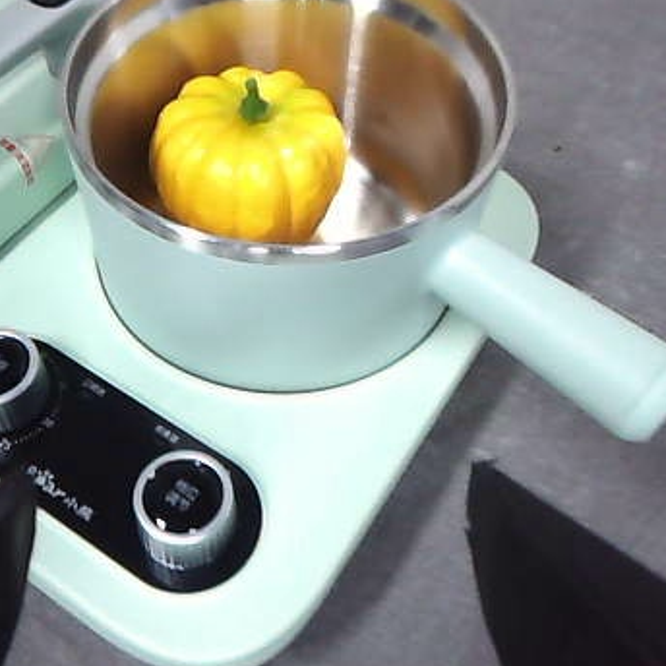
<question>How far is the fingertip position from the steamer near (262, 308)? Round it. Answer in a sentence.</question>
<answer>It's 0.16 meters.</answer>
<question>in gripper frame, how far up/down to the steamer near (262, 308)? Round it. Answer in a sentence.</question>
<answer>Shift 0.04 meters down.</answer>
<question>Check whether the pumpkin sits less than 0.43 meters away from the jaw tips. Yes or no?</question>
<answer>Yes</answer>
